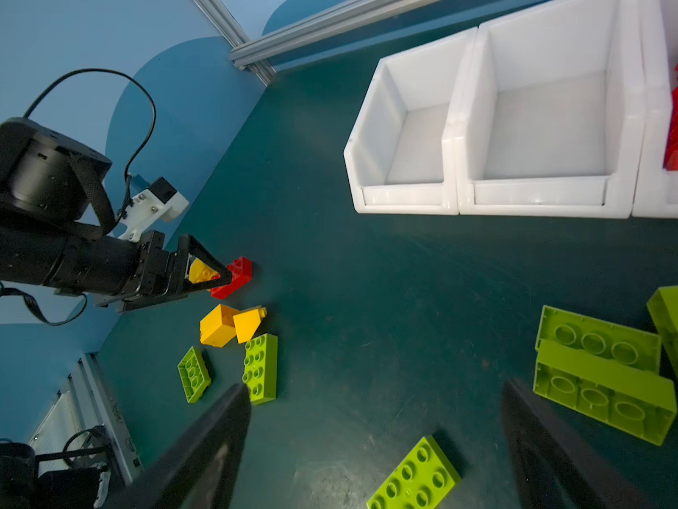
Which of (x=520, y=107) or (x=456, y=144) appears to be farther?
(x=520, y=107)

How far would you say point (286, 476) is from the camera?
282 mm

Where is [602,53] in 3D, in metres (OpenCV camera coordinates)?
(0.247, -0.175, 0.240)

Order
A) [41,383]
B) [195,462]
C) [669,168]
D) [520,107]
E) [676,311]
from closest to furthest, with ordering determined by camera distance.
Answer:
[195,462]
[676,311]
[669,168]
[520,107]
[41,383]

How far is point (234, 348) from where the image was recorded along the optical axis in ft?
1.294

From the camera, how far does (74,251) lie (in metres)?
0.280

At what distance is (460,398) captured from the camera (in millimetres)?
225

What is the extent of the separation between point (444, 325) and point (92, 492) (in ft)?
1.568

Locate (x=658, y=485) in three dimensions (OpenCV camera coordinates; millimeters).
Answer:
(184, 125, 154)

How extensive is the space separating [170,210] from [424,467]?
0.348 m

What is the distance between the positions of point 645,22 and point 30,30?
2.657 feet

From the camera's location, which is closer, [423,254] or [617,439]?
[617,439]

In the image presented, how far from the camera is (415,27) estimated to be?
46.6 cm

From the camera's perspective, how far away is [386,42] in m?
0.516

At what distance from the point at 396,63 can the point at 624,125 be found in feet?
0.797

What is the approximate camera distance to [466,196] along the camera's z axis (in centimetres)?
24.9

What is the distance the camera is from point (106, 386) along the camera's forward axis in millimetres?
534
